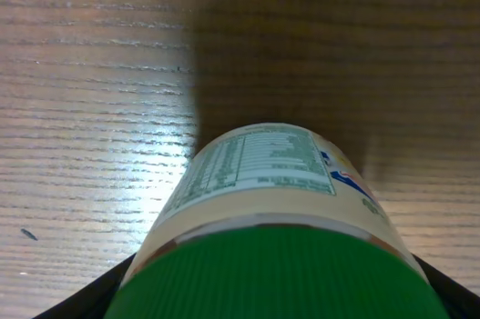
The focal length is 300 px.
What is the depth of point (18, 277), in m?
0.13
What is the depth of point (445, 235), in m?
0.12
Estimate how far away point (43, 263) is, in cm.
12.8
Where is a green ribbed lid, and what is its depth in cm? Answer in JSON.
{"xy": [266, 276], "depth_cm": 4.7}
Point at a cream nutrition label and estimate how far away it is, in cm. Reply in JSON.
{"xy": [269, 157], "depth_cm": 7.7}
